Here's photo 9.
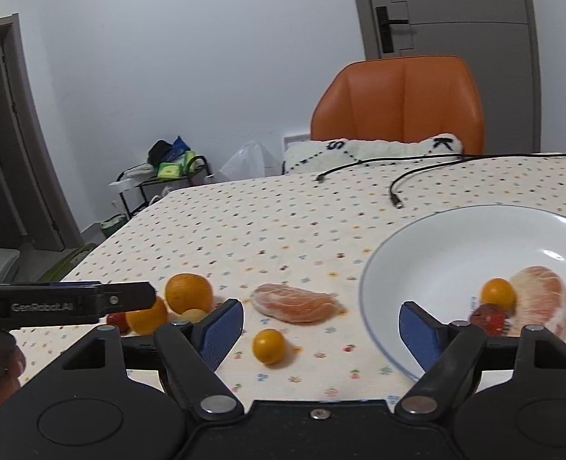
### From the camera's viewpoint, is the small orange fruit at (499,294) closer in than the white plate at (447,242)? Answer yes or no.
Yes.

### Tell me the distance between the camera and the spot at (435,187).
41.2 centimetres.

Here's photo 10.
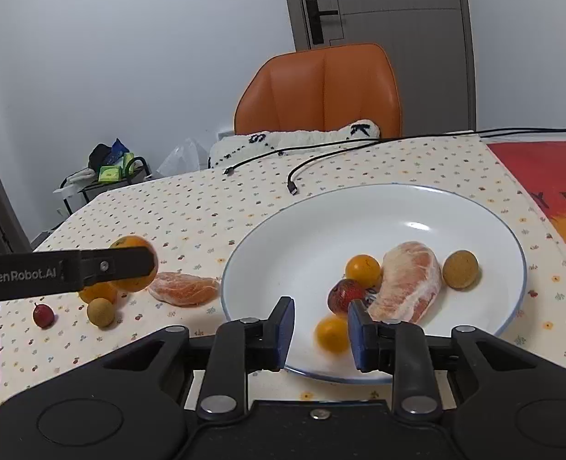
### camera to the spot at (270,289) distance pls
25.8 centimetres.

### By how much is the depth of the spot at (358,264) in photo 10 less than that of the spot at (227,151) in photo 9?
174.3 centimetres.

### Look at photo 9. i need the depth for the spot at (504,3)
110.6 centimetres.

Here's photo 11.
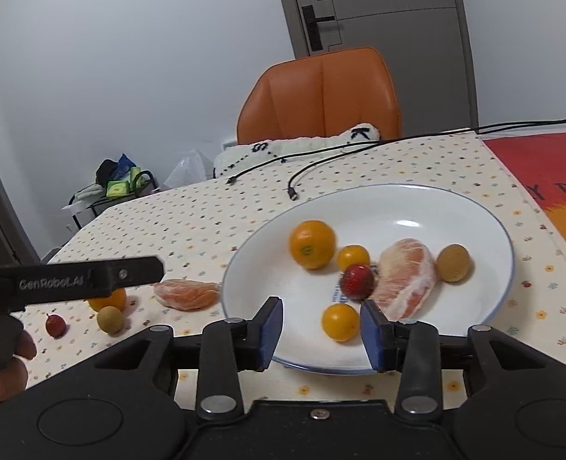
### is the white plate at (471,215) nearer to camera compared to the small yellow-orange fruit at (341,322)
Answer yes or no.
No.

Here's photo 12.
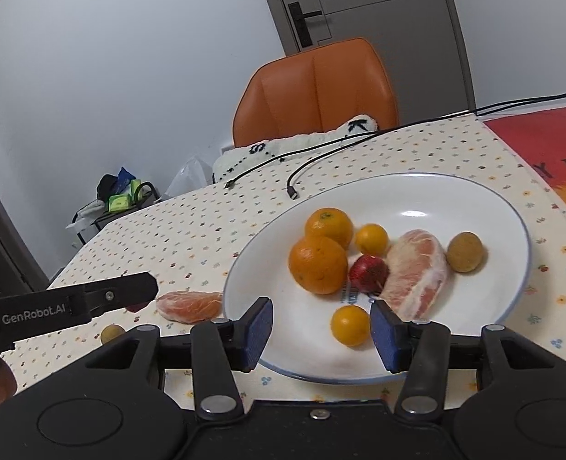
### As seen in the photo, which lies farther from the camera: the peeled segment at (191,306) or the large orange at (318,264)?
The peeled segment.

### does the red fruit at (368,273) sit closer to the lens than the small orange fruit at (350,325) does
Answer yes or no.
No.

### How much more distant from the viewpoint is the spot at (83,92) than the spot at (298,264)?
149.9 centimetres.

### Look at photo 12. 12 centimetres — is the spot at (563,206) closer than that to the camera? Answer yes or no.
No.

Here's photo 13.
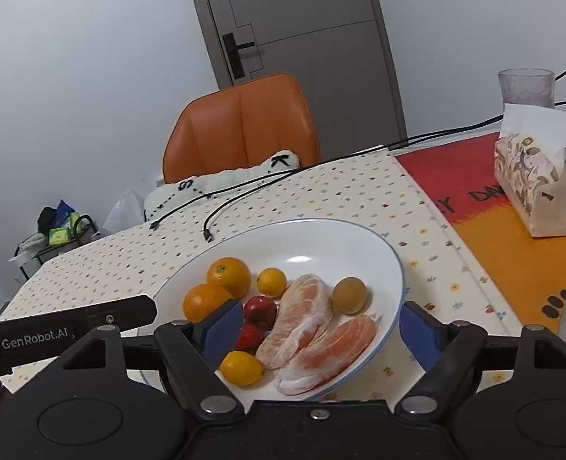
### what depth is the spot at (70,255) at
58.2 centimetres.

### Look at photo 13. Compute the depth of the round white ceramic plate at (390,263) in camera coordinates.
23.5 centimetres.

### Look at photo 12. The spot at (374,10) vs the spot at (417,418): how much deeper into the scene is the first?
131.1 centimetres.

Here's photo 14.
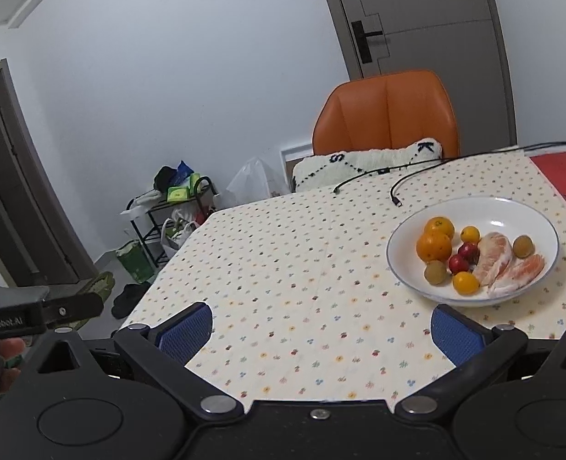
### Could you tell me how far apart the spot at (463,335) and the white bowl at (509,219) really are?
37.1 centimetres.

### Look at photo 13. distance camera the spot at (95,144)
168.9 centimetres.

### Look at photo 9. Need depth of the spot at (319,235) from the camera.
37.7 centimetres.

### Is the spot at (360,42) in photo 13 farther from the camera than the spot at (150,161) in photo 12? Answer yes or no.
No.

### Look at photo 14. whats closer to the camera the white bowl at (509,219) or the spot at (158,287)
The white bowl at (509,219).

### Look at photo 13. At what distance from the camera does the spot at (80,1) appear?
130.1 centimetres.

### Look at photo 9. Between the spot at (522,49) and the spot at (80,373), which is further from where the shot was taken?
The spot at (522,49).

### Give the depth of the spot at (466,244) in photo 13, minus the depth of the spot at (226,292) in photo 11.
4.2 centimetres.

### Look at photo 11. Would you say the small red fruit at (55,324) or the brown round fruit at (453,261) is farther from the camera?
The small red fruit.

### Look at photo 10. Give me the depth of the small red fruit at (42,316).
28.7 centimetres.

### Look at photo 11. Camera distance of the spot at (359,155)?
51.7 centimetres.

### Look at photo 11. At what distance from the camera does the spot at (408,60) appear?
147.3 centimetres.

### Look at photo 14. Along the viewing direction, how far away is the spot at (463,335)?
9.5 centimetres.

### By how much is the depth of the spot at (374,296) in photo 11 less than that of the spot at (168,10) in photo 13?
118.2 centimetres.

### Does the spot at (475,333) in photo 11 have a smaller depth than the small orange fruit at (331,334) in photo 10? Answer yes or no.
Yes.

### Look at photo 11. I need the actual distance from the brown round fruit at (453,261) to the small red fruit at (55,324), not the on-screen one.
38.9 centimetres.

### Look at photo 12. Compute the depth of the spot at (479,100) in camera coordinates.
142.1 centimetres.

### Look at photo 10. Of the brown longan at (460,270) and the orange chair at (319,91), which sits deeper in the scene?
The orange chair.

